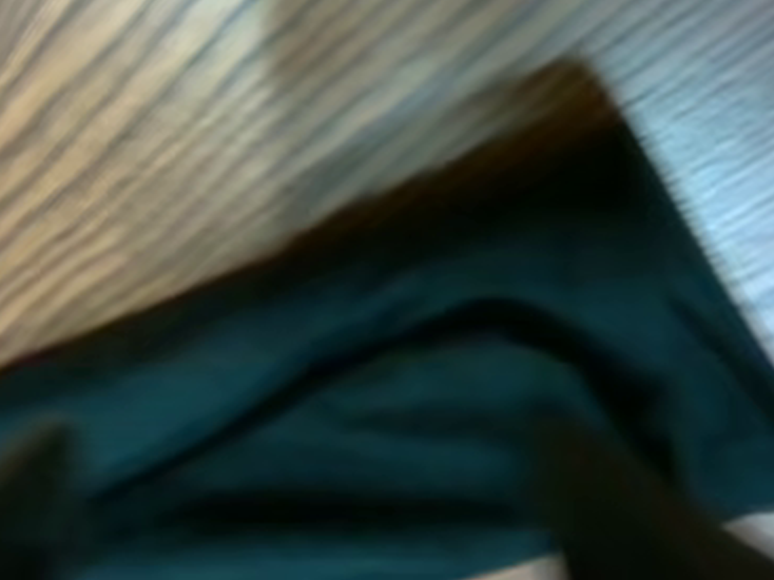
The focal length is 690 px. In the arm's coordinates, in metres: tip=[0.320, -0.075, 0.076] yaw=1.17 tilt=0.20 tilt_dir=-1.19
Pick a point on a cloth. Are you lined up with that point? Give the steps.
Cloth: pixel (279, 433)
Going straight down, the gripper lands at: (355, 159)
Error right in the picture ≈ -0.019 m
Error up in the picture ≈ -0.094 m
Picture right, in the arm's axes = (cos(yaw), sin(yaw)) = (cos(1.17), sin(1.17)) = (0.390, 0.921)
Picture up, in the arm's axes = (-sin(yaw), cos(yaw)) = (-0.921, 0.390)
Move = error right × picture right + error up × picture up = -0.019 × (0.390, 0.921) + (-0.094) × (-0.921, 0.390) = (0.079, -0.054) m
Goal = tip + move = (0.320, -0.075) + (0.079, -0.054) = (0.399, -0.129) m
Length of the move = √(0.079² + (-0.054)²) = 0.096 m
Lined up (within 0.02 m)? 0.096 ≥ 0.02, so no
